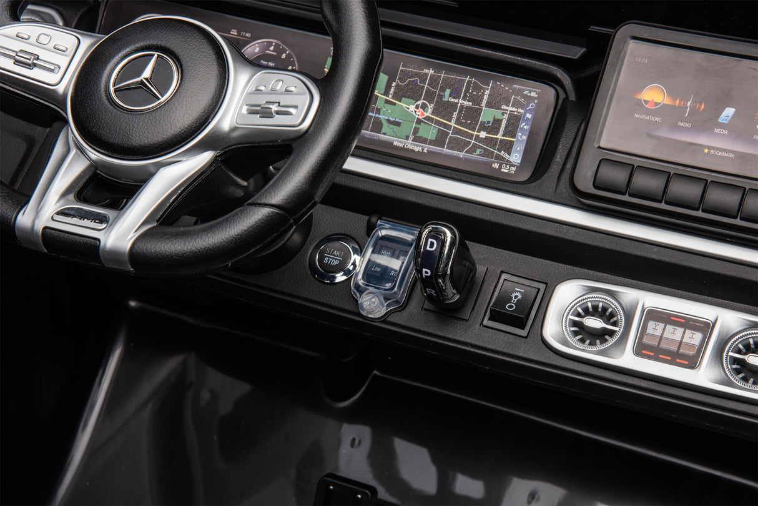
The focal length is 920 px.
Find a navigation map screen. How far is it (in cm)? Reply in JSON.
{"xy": [459, 116], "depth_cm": 50.2}
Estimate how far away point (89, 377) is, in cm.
64.9
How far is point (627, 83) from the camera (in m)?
0.47
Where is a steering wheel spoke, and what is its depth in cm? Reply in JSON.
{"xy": [97, 218], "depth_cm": 39.9}
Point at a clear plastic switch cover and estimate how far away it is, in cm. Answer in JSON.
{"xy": [385, 270], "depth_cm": 48.6}
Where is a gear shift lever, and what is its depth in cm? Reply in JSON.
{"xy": [443, 265], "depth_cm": 43.3}
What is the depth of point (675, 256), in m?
0.46
